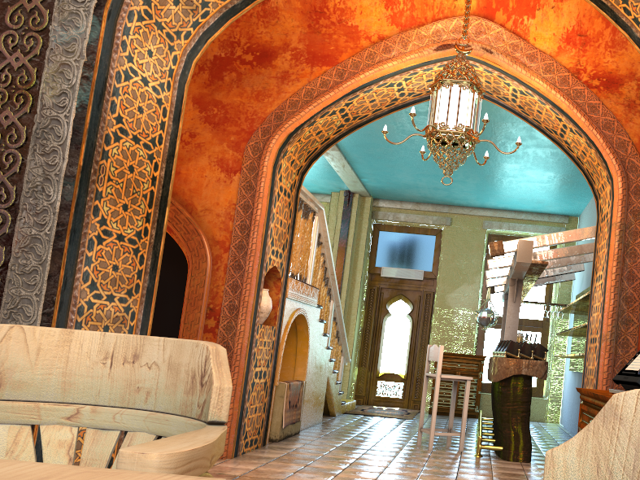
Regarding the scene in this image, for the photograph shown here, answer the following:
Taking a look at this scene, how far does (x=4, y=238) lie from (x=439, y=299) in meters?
11.1

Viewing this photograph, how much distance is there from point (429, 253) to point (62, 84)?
11.3 metres

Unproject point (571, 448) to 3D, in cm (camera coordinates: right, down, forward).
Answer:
(28, 23, 71)

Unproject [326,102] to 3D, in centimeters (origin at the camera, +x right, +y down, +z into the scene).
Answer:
(7, -142, 752)

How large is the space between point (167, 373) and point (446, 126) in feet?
15.8

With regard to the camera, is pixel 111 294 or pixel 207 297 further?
pixel 207 297

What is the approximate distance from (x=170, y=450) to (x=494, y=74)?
705cm

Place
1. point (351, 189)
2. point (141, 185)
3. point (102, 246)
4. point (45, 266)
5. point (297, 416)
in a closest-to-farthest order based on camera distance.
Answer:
point (45, 266), point (102, 246), point (141, 185), point (297, 416), point (351, 189)

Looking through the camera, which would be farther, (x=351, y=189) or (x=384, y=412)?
(x=351, y=189)

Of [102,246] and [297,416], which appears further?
[297,416]

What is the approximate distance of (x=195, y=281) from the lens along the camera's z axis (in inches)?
295

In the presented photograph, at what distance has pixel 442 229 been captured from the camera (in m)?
14.9

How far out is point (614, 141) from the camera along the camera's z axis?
6776 mm

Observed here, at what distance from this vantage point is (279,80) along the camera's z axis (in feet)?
25.3

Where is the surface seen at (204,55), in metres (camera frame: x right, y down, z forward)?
(-1.18, -1.91, 7.93)

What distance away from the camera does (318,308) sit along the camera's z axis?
10.1 metres

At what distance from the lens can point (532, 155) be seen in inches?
416

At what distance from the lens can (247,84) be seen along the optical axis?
7.78m

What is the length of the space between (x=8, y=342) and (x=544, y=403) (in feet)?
44.4

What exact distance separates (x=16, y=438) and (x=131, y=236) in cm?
340

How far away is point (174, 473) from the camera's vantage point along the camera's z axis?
1.10m

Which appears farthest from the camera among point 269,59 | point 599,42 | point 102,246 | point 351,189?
point 351,189

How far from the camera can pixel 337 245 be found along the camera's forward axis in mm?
14737
